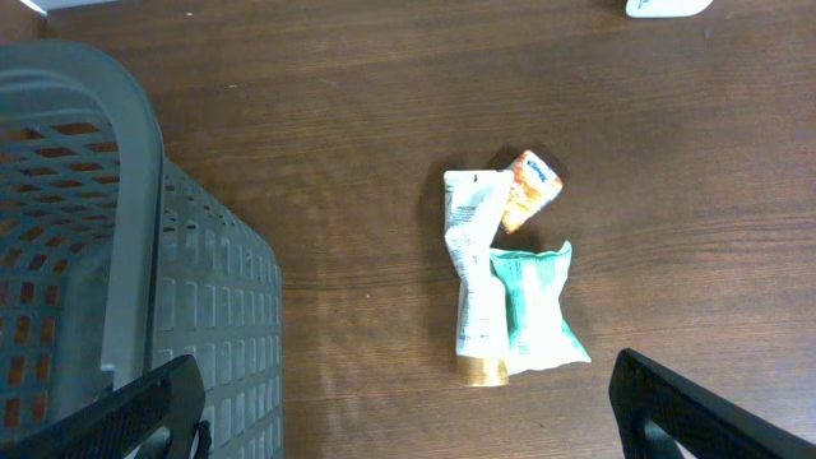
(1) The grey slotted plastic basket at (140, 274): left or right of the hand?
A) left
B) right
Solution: A
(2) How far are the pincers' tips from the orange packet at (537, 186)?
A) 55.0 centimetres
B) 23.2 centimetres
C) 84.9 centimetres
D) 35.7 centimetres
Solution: D
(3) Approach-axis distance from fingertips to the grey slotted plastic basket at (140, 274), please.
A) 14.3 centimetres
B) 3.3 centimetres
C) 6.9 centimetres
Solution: C
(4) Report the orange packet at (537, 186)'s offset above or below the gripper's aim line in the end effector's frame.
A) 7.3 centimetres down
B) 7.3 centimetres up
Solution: A
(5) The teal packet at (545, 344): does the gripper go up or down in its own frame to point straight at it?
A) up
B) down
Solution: B
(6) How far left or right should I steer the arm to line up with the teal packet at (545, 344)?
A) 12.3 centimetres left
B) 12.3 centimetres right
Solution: B
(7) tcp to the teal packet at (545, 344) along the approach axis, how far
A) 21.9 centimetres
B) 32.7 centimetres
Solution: A
